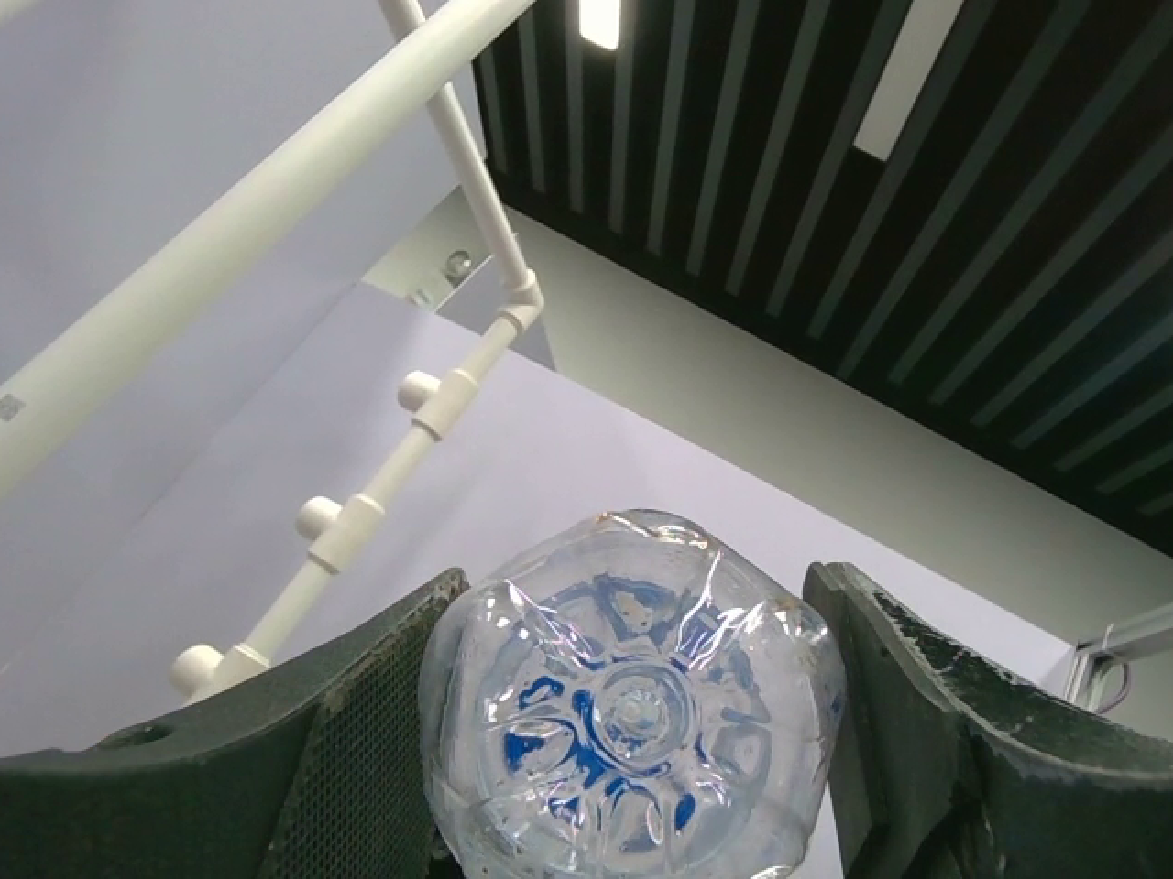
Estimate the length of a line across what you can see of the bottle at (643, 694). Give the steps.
Physical size: about 5.8 cm
Edge pixels: (420, 694), (842, 694)
Size in pixels = 842 - 420 = 422 px
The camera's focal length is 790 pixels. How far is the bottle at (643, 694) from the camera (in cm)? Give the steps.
Distance from the camera = focal length * physical size / size in pixels = 790 * 5.8 / 422 = 10.9 cm
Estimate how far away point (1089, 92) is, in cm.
159.5
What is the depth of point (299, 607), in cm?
64.0
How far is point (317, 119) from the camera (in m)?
0.333
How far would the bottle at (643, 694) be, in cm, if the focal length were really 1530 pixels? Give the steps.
Distance from the camera = focal length * physical size / size in pixels = 1530 * 5.8 / 422 = 21.0 cm
